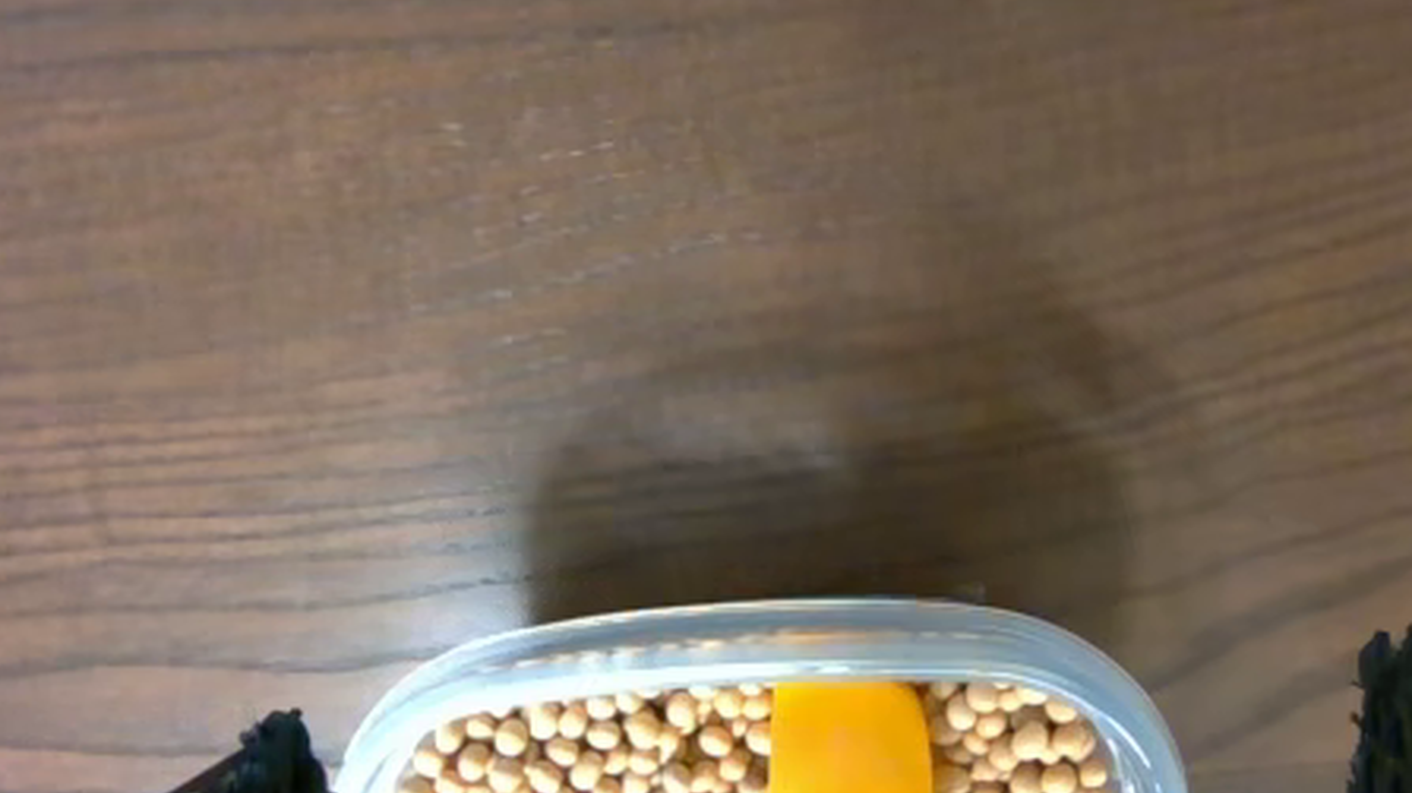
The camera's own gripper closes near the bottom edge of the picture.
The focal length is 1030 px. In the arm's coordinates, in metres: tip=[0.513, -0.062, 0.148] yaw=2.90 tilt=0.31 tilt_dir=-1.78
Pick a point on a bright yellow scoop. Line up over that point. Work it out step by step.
Bright yellow scoop: at (854, 766)
Spot straight below the gripper: (816, 483)
Offset right in the image ≈ 0.008 m
Offset up in the image ≈ -0.040 m
Image right, in the arm's axes = (cos(yaw), sin(yaw)) = (cos(2.90), sin(2.90)) = (-0.971, 0.239)
Image up, in the arm's axes = (-sin(yaw), cos(yaw)) = (-0.239, -0.971)
Move = offset right × image right + offset up × image up = 0.008 × (-0.971, 0.239) + (-0.040) × (-0.239, -0.971) = (0.002, 0.041) m
New position = tip + move = (0.513, -0.062) + (0.002, 0.041) = (0.515, -0.021) m
Distance to move = √(0.002² + 0.041²) = 0.041 m
Lined up to begin with (within 0.02 m)? 0.041 ≥ 0.02, so no
